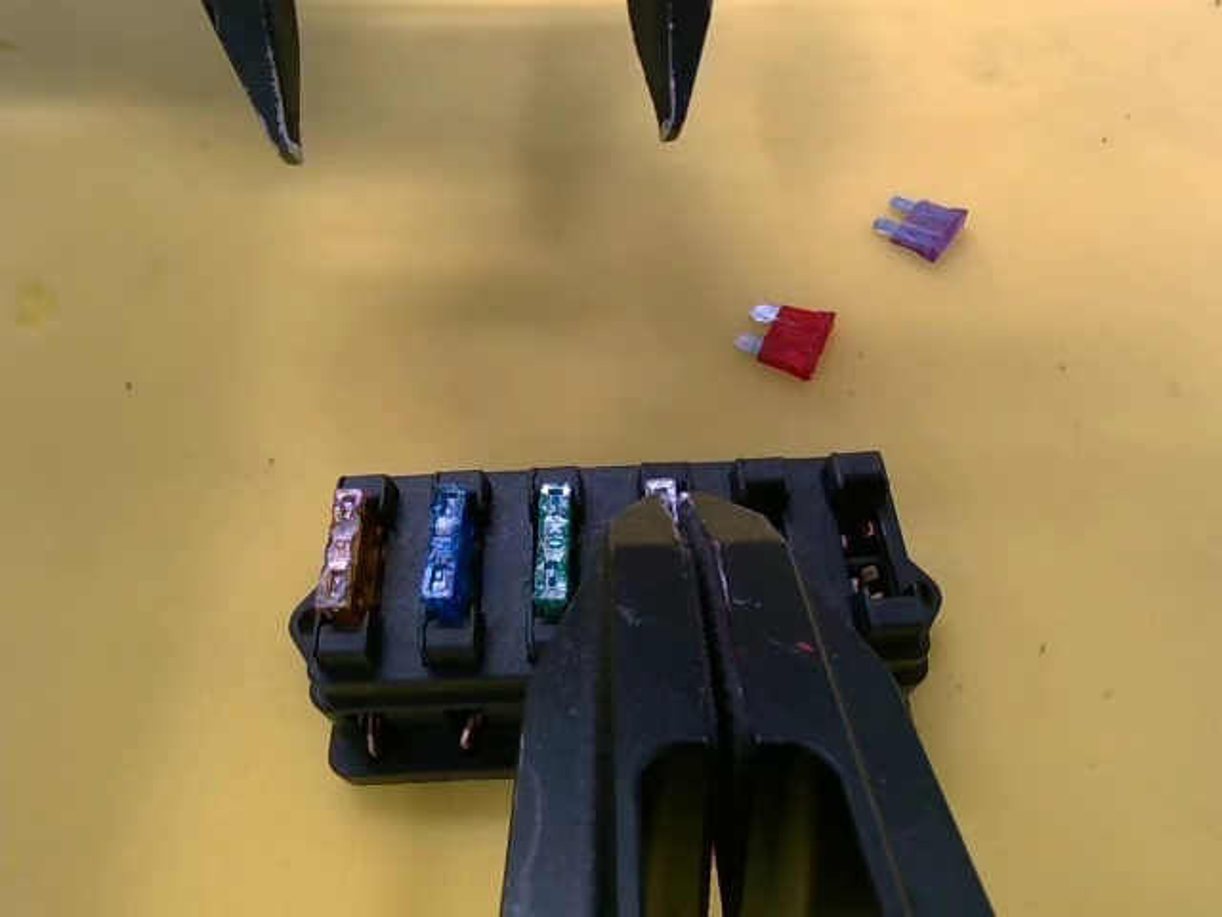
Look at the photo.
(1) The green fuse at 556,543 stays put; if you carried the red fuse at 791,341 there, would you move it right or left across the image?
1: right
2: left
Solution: 2
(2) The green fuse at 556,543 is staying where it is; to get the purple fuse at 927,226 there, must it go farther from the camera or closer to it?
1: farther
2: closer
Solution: 2
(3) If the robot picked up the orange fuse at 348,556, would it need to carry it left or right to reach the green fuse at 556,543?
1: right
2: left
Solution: 1
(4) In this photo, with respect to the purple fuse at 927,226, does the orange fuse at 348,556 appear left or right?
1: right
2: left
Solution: 2
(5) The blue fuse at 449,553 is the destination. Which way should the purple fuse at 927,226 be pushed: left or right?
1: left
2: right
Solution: 1
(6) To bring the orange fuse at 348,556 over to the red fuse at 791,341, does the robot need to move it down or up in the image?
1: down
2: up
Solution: 2
